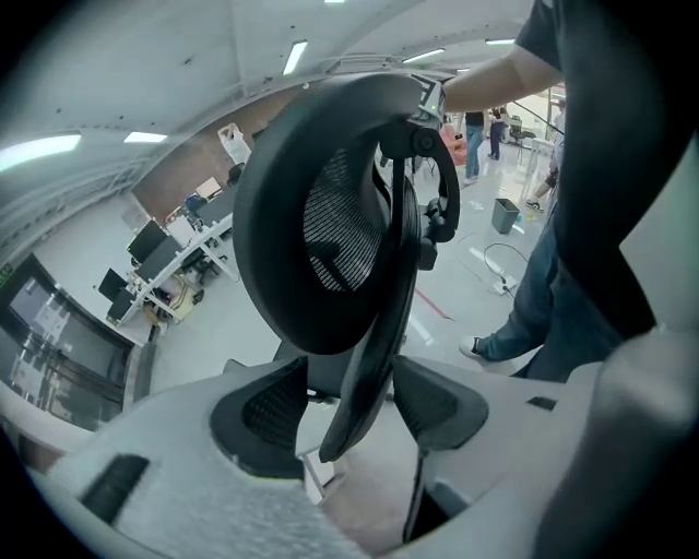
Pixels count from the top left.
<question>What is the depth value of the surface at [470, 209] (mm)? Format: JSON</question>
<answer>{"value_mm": 1730}</answer>
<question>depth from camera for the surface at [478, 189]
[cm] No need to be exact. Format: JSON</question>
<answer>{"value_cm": 197}</answer>
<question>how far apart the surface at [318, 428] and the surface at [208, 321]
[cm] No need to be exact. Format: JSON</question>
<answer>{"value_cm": 191}</answer>
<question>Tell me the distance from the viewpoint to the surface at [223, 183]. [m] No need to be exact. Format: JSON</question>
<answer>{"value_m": 3.25}</answer>
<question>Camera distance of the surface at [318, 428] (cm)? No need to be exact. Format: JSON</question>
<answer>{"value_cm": 89}</answer>
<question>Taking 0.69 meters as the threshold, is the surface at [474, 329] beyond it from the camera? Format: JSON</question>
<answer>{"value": true}</answer>
